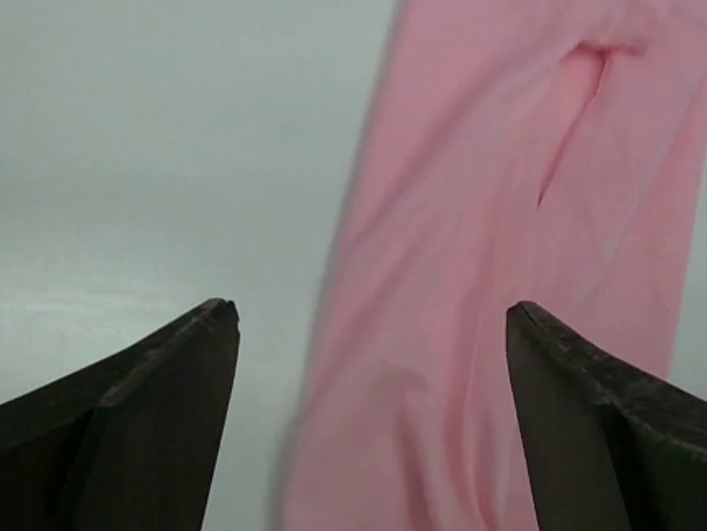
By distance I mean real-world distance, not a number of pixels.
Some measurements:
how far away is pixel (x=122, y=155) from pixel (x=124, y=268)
about 51 mm
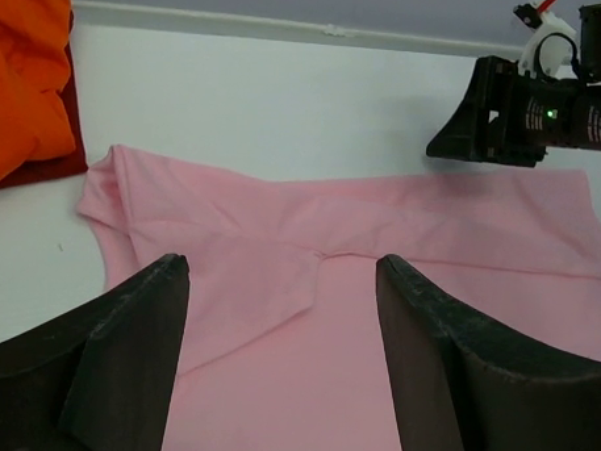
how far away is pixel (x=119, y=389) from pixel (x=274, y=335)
about 343 mm
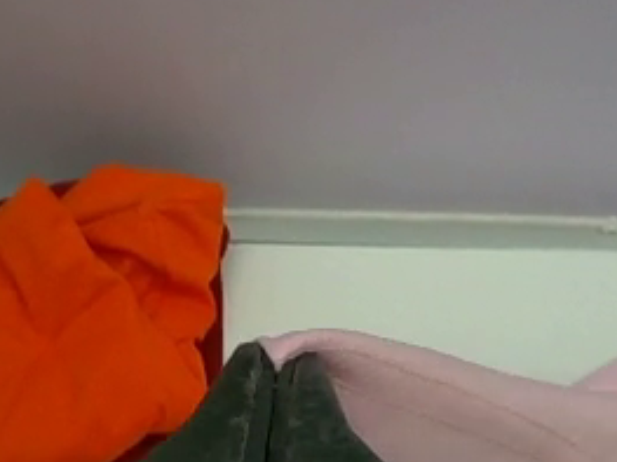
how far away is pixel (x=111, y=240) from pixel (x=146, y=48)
about 127 mm
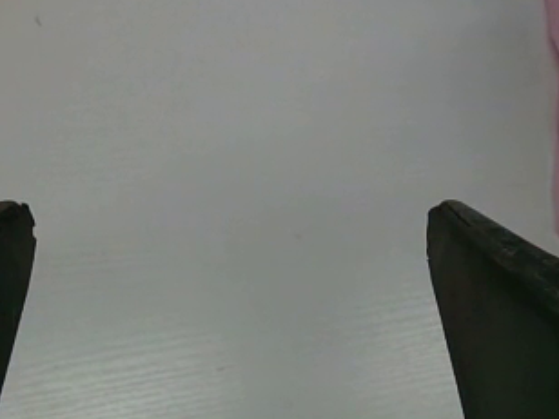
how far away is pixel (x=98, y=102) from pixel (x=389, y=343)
about 203 mm
